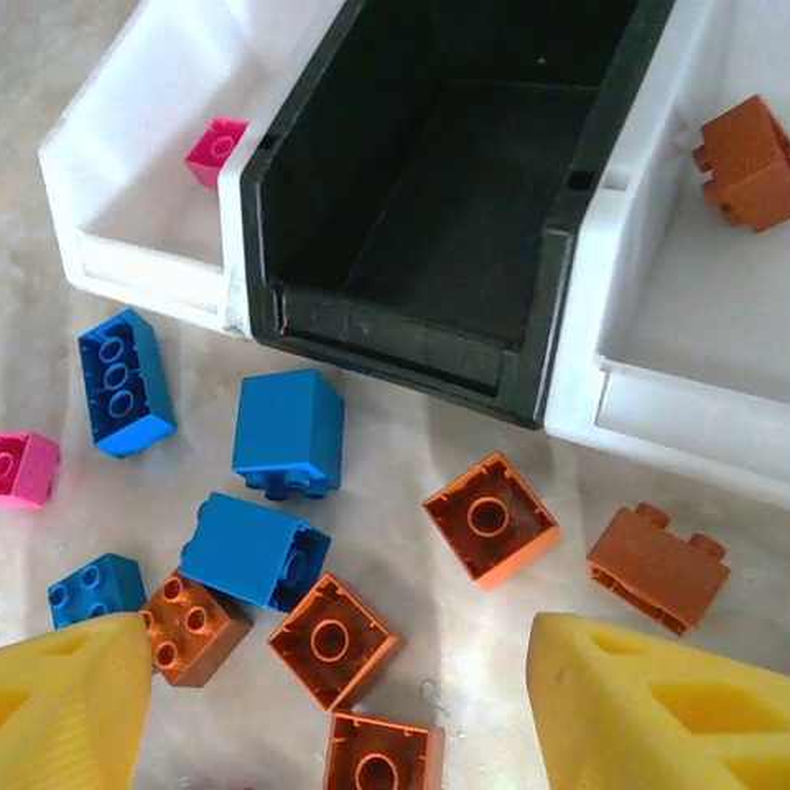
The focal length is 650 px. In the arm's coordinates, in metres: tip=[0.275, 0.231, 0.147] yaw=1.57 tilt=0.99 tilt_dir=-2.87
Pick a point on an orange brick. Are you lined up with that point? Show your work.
Orange brick: at (754, 160)
Where the gripper would land if it went straight down: (498, 695)
Gap right in the picture ≈ 0.109 m
Gap up in the picture ≈ 0.154 m
Picture right, in the arm's axes = (cos(yaw), sin(yaw)) = (cos(1.57), sin(1.57)) = (0.001, 1.000)
Picture up, in the arm's axes = (-sin(yaw), cos(yaw)) = (-1.000, 0.001)
Move = gap right × picture right + gap up × picture up = 0.109 × (0.001, 1.000) + 0.154 × (-1.000, 0.001) = (-0.154, 0.109) m
New position = tip + move = (0.275, 0.231) + (-0.154, 0.109) = (0.121, 0.340) m
Distance to move = √((-0.154)² + 0.109²) = 0.189 m
Lined up (within 0.02 m)? 0.189 ≥ 0.02, so no
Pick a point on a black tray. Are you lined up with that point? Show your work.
Black tray: at (417, 338)
Where the gripper would land if it went straight down: (498, 695)
Gap right in the picture ≈ -0.007 m
Gap up in the picture ≈ 0.111 m
Picture right, in the arm's axes = (cos(yaw), sin(yaw)) = (cos(1.57), sin(1.57)) = (0.001, 1.000)
Picture up, in the arm's axes = (-sin(yaw), cos(yaw)) = (-1.000, 0.001)
Move = gap right × picture right + gap up × picture up = -0.007 × (0.001, 1.000) + 0.111 × (-1.000, 0.001) = (-0.111, -0.007) m
New position = tip + move = (0.275, 0.231) + (-0.111, -0.007) = (0.164, 0.224) m
Distance to move = √((-0.111)² + (-0.007)²) = 0.111 m
Lined up (within 0.02 m)? 0.111 ≥ 0.02, so no
